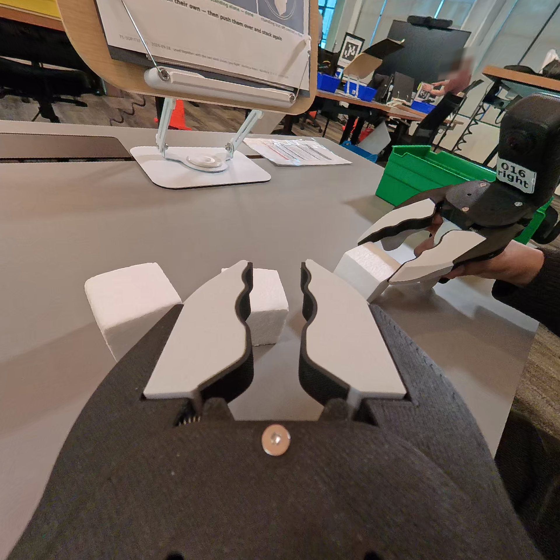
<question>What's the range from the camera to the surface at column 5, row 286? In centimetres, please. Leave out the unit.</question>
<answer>19.5</answer>
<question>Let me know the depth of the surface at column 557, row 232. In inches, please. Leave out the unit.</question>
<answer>54.2</answer>
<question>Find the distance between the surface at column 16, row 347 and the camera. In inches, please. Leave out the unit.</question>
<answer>6.5</answer>
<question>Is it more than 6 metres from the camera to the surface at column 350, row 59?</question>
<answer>No</answer>
